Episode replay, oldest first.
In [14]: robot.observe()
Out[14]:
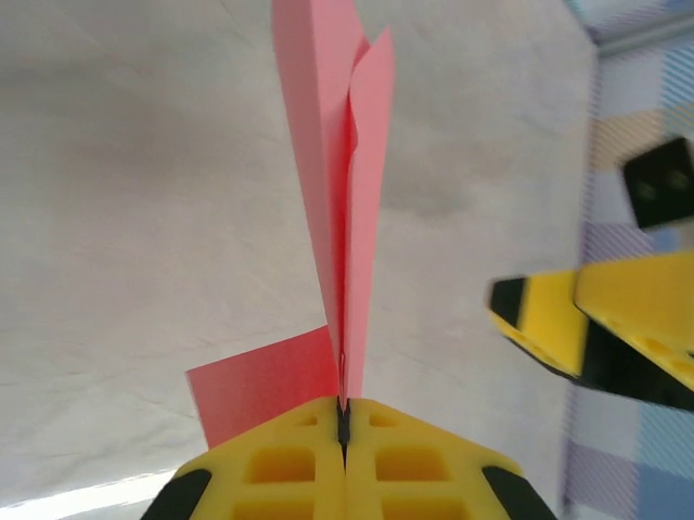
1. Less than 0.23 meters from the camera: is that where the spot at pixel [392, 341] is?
no
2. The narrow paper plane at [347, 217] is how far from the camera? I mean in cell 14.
0.087 meters
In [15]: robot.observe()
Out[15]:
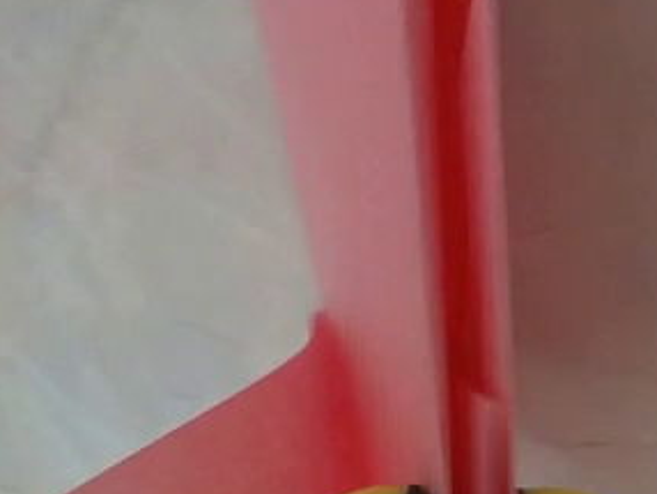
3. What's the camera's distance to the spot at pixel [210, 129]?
0.193 meters
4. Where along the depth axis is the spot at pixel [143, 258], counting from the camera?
0.219 meters
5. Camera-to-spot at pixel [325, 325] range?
0.177 meters
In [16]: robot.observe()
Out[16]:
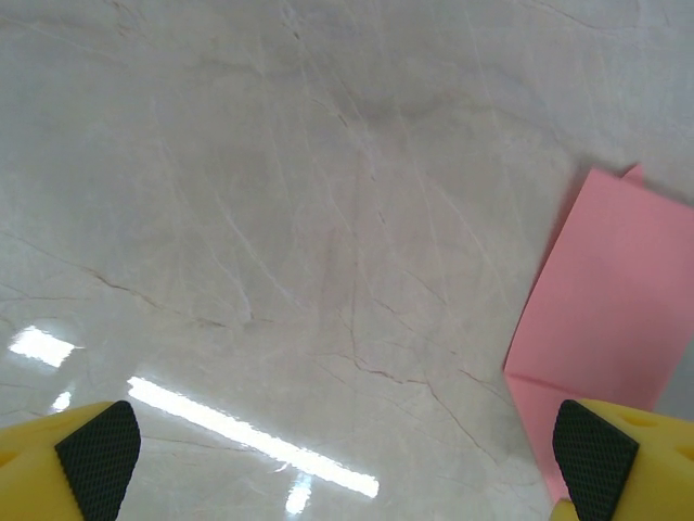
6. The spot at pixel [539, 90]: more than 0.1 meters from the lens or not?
yes
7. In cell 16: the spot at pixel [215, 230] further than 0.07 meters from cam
yes
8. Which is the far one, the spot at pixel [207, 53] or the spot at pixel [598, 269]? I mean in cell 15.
the spot at pixel [207, 53]
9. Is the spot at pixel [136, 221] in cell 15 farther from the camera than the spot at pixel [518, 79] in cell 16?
yes
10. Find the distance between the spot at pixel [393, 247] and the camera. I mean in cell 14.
0.345 meters
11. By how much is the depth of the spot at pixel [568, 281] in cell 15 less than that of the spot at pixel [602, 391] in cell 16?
0.076 meters
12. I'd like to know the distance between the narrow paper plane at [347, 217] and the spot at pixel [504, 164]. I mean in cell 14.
0.432 meters
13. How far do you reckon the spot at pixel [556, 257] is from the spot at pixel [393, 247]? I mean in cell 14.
0.341 meters
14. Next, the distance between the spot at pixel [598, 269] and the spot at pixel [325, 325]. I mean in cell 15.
0.061 meters
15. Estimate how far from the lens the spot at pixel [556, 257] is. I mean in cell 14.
0.575 meters
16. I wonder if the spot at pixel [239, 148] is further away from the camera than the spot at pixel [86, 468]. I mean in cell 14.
yes
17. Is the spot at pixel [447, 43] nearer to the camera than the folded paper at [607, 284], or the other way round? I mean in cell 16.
the spot at pixel [447, 43]
